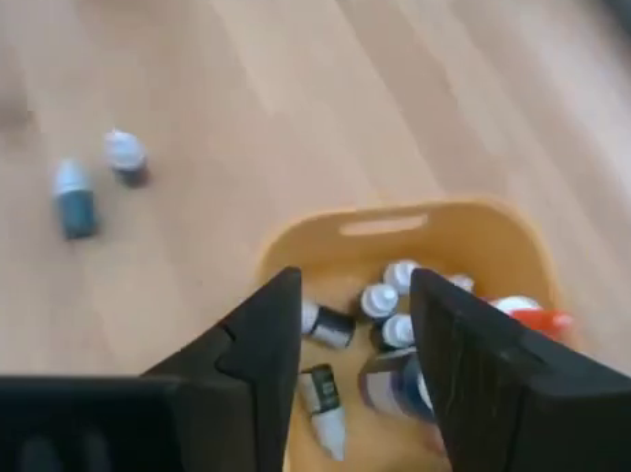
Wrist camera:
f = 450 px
Planning a pinch grasp on the white cap seen at [381, 296]: how wide is it? Reply in plain English. Maybe 19 millimeters.
The white cap seen at [381, 296] from the orange tray seen at [466, 237], distance? Reply in plain English. Somewhere around 57 millimeters.
